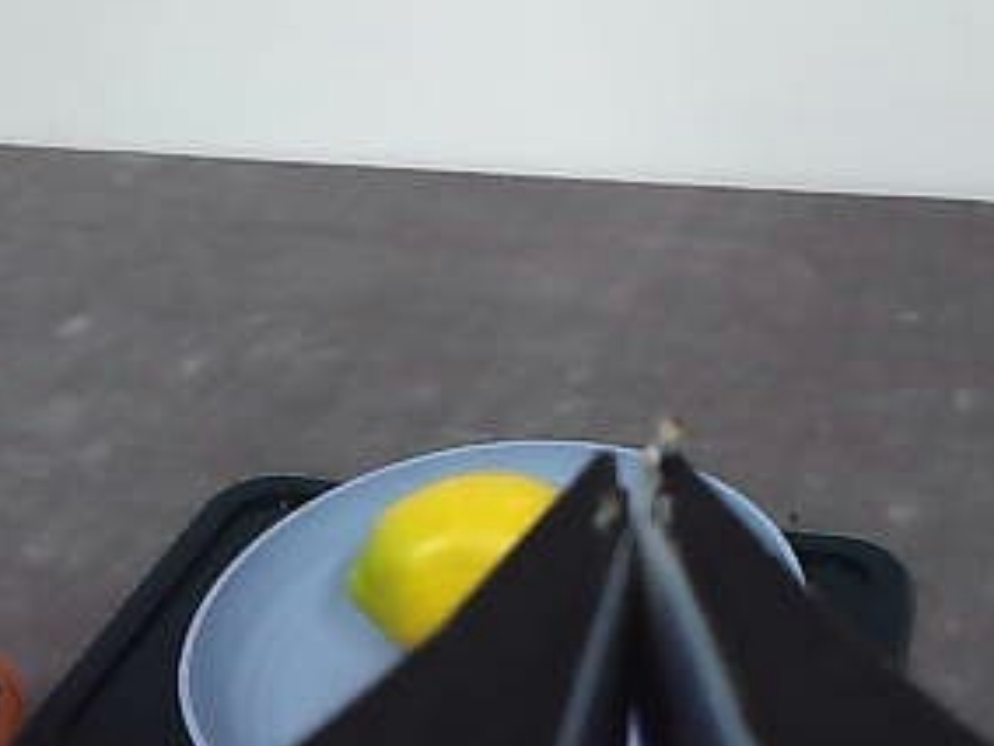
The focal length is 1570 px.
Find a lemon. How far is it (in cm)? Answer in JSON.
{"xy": [435, 544], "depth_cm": 48.7}
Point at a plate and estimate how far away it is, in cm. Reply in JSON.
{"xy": [278, 649], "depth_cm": 51.6}
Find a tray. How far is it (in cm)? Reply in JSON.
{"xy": [106, 726], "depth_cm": 50.6}
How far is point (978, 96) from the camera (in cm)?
80.0
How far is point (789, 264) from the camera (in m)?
0.767
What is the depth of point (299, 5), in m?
0.876
